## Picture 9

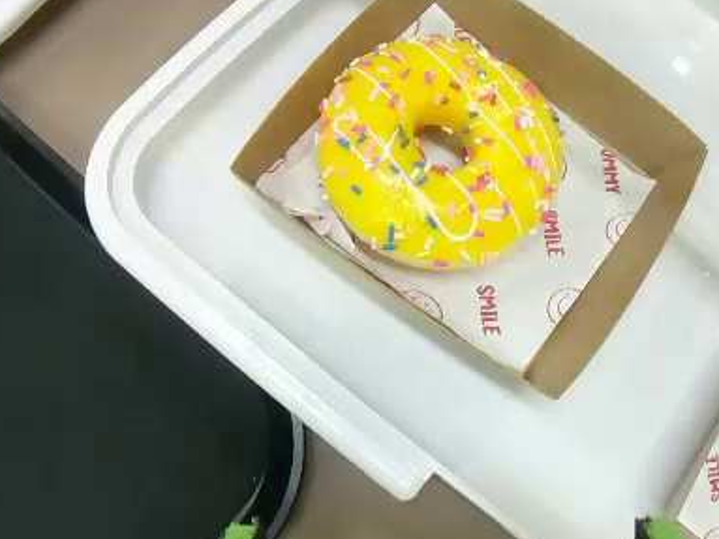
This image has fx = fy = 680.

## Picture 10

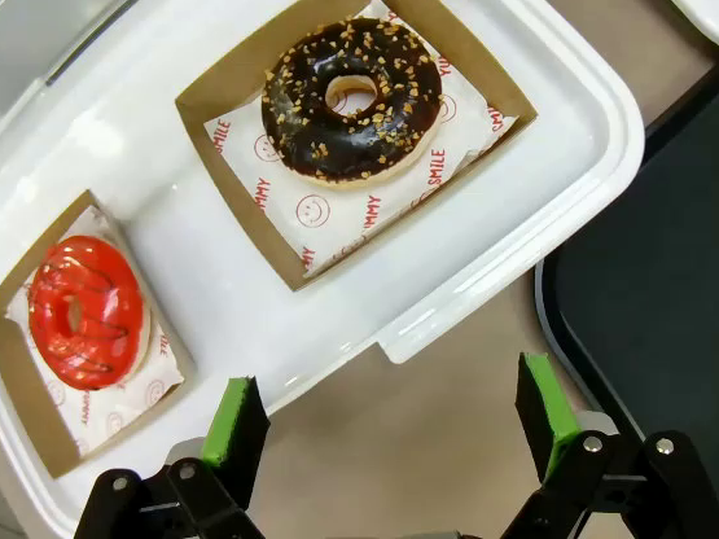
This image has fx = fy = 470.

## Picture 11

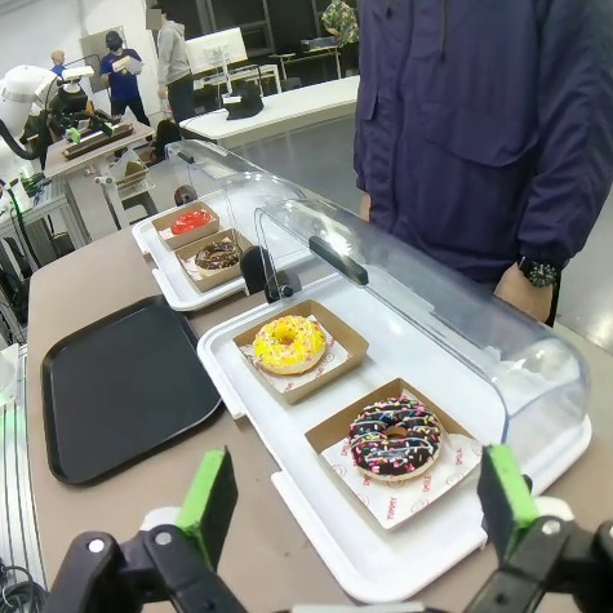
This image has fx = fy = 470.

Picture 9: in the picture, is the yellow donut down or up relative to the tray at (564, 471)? Up.
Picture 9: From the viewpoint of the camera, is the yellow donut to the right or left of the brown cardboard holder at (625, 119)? Left.
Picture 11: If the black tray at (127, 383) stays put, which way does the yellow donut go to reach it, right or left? Left.
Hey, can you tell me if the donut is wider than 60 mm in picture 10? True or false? True.
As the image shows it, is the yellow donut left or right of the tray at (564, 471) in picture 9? Left.
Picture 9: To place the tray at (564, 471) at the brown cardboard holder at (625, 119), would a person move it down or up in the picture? Up.
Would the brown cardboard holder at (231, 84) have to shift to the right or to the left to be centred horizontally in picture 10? Right.
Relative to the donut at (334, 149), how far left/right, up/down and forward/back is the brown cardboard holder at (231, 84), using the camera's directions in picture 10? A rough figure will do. 61 mm left / 45 mm up / 36 mm forward.
